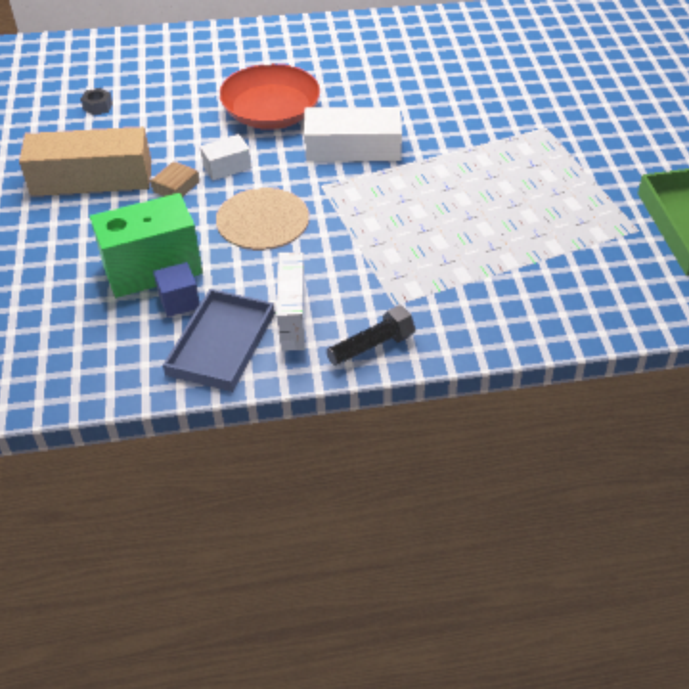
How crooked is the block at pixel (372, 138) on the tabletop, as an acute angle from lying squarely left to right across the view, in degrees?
0°
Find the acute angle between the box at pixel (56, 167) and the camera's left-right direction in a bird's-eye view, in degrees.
5°
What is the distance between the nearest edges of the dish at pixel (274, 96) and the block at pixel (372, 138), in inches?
0.3 inches
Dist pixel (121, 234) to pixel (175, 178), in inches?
6.3 inches
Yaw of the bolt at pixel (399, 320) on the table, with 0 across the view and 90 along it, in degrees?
33°
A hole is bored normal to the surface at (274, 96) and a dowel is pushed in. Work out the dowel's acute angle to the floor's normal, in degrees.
0°
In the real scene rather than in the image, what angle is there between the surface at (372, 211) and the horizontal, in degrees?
0°
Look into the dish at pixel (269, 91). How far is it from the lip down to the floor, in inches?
0.8 inches
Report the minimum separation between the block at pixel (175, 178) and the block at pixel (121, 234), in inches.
2.7 inches
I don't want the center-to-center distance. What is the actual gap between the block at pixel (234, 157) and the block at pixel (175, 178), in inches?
0.5 inches
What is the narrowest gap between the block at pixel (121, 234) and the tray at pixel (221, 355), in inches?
1.5 inches
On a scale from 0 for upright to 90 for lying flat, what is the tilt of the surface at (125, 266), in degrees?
0°
